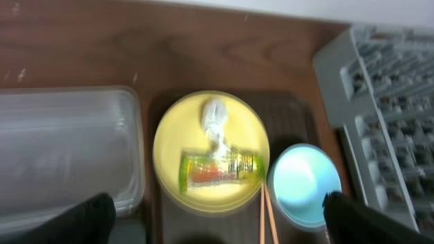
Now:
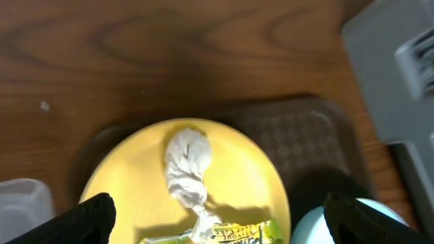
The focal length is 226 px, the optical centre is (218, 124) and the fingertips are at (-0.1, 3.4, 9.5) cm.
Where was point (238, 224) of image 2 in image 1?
[240, 155]
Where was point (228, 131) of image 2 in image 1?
[238, 103]
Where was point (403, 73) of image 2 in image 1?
[343, 84]
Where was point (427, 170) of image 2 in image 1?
[352, 142]
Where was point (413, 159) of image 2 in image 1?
[346, 135]
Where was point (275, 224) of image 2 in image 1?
[261, 159]
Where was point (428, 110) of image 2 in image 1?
[353, 105]
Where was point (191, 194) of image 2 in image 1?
[216, 133]
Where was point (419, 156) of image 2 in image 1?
[349, 133]
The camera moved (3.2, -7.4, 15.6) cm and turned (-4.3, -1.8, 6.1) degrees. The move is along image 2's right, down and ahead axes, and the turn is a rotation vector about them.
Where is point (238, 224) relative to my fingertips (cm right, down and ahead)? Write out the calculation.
Same point in image 1: (240, 155)
Lens distortion: small
With the camera's turn undone = (240, 155) rotated by (4.3, 1.8, -6.1) degrees = (249, 135)
Disparity in y = 135 - 224 = -89 px
Pixels from centre = 135 - 124 = 11 px
Depth = (focal length · move down - pixels from centre · move ahead) / disparity = (226 · (-7.4) - 11 · 15.6) / (-89) = (-1672.4 - 171.6) / (-89) = -1844 / (-89) = 20.7 cm
Right of the camera ≈ 1.9 cm
Down from the camera ≈ 9.3 cm
Offset = (right, down, depth) - fingertips = (1.9, 9.3, 20.7) - (-0.1, 3.4, 9.5) = (2.0, 5.9, 11.2) cm
Between the fingers? no
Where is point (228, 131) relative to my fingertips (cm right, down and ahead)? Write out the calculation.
Same point in image 1: (238, 103)
Lens distortion: small
With the camera's turn undone = (238, 103) rotated by (4.3, 1.8, -6.1) degrees = (242, 83)
Disparity in y = 83 - 131 = -48 px
Pixels from centre = 83 - 124 = -41 px
Depth = (focal length · move down - pixels from centre · move ahead) / disparity = (226 · (-7.4) - (-41) · 15.6) / (-48) = (-1672.4 - (-639.6)) / (-48) = -1032.8 / (-48) = 21.5 cm
Right of the camera = (x - centre x) · depth / focal length = (228 - 218) · 21.5 / 226 = 1.0 cm
Down from the camera = (y - centre y) · depth / focal length = (131 - 124) · 21.5 / 226 = 0.7 cm
Offset = (right, down, depth) - fingertips = (1.0, 0.7, 21.5) - (-0.1, 3.4, 9.5) = (1.1, -2.7, 12.0) cm
Between the fingers? no
